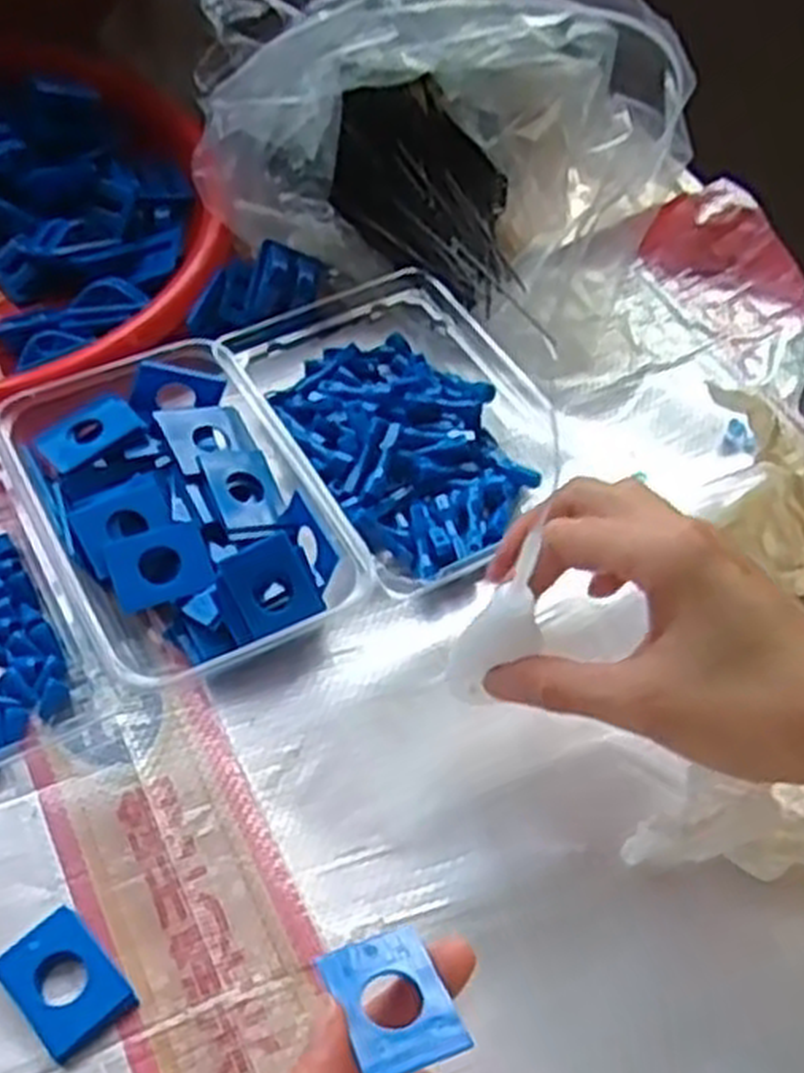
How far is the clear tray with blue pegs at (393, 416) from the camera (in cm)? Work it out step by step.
Endpoints: (312, 304), (485, 564)
Actual span ≈ 14.8 cm
Apparent span = √((485 − 312)² + (564 − 304)²) = 312 px
Focal length ≈ 1040 px
Depth = focal length × actual span / apparent span = 1040 × 14.8 / 312 = 49.3 cm
